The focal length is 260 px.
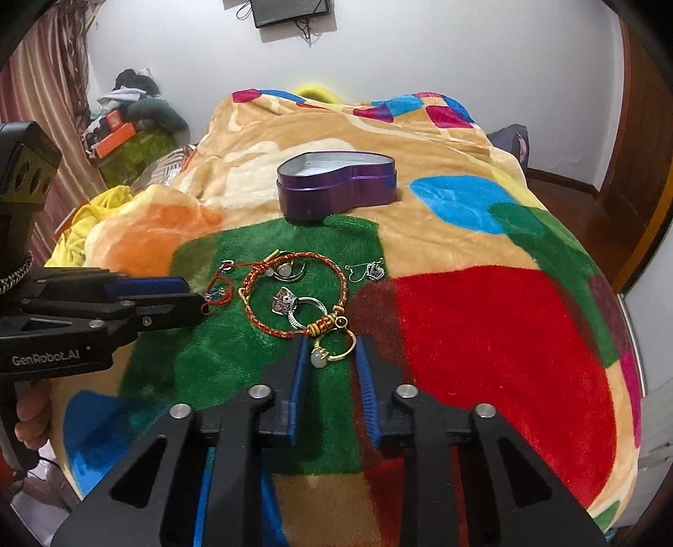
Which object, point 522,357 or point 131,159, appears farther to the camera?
point 131,159

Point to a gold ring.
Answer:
(332, 351)

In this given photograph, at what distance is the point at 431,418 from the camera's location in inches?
2.49

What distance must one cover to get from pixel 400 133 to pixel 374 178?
0.20m

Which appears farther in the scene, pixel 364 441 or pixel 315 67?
pixel 315 67

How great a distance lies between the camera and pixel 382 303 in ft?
0.43

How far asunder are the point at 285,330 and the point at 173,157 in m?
1.19

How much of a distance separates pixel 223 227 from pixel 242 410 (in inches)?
7.00

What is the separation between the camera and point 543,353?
92 mm

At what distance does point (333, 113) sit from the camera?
0.36 metres

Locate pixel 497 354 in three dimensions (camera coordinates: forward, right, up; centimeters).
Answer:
(9.9, 8.0, -3.6)

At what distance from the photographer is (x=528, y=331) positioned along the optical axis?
10.1 centimetres

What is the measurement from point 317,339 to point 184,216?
0.611 ft

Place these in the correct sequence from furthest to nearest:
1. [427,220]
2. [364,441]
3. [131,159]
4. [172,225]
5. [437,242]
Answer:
[131,159] → [172,225] → [427,220] → [437,242] → [364,441]

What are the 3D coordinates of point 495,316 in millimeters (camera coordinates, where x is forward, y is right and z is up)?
(112, 85, -19)

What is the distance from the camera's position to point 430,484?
41mm

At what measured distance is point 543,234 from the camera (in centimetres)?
16.1

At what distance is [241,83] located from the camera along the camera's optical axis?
1.16 meters
